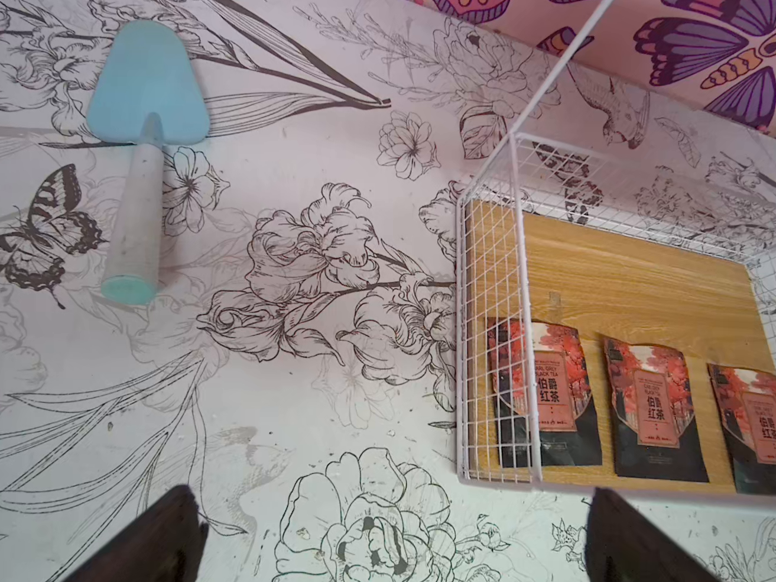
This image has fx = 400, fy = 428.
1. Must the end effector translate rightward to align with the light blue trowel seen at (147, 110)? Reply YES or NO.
NO
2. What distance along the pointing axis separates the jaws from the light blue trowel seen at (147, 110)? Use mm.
228
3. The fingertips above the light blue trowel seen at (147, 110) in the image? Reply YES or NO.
NO
